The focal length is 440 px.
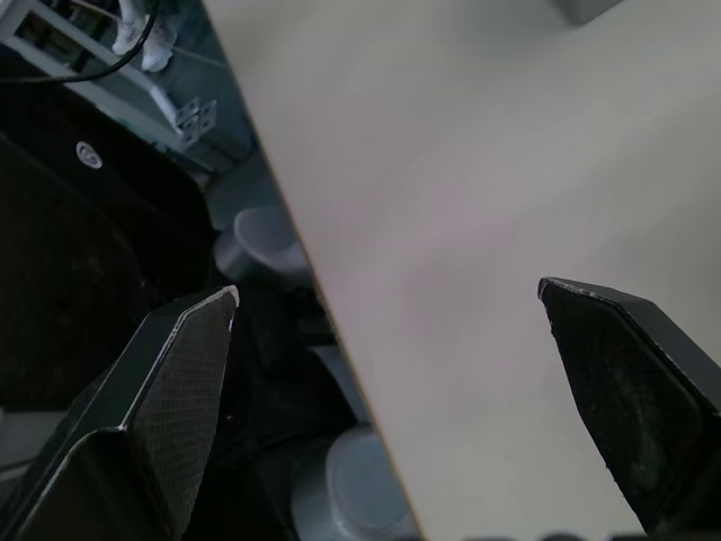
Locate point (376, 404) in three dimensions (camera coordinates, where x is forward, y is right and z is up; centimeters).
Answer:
(17.7, 0.6, -5.4)

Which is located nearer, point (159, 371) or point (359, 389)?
point (159, 371)

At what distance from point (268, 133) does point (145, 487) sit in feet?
0.793

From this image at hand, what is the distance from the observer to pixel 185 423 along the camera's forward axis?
0.235 ft

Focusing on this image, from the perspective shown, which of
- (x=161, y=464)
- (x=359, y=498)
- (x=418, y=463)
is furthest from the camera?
(x=359, y=498)

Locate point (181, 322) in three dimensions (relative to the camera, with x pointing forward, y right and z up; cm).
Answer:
(7.4, -3.0, -0.9)

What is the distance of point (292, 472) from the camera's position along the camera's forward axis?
29.7 cm

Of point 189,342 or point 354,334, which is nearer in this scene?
point 189,342

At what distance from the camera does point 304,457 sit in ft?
0.998

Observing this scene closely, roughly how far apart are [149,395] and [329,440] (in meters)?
0.277

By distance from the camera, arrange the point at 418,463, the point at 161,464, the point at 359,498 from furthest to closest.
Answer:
the point at 359,498
the point at 418,463
the point at 161,464

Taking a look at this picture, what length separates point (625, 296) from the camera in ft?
0.260

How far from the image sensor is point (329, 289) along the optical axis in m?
0.209

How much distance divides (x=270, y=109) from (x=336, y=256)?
12.5 centimetres

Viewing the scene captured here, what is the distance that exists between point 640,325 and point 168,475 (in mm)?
76

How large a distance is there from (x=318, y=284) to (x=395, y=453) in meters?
0.085

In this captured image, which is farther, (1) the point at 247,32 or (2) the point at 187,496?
(1) the point at 247,32

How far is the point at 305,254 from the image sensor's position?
8.79 inches

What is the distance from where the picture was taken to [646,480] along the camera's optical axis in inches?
2.66

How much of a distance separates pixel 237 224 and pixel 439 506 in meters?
0.325

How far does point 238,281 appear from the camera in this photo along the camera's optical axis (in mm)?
407

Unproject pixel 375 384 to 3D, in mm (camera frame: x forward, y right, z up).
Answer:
(180, 6, -47)

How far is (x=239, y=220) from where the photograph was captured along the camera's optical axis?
0.422m
